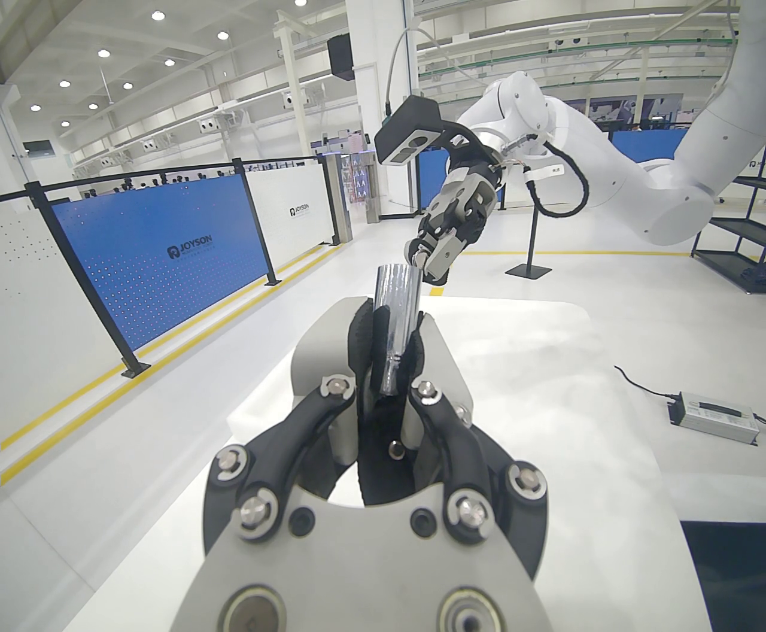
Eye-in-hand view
Q: need width of the shiny chrome cylinder
A: 1.5 centimeters
Q: The shiny chrome cylinder, length end to end?
[1] 8.3 centimeters
[2] 13.3 centimeters
[3] 3.3 centimeters
[4] 5.2 centimeters
A: 4
Q: What depth does the camera see the shiny chrome cylinder at?
[1] 1.6 centimeters
[2] 3.1 centimeters
[3] 11.6 centimeters
[4] 6.0 centimeters
A: 3
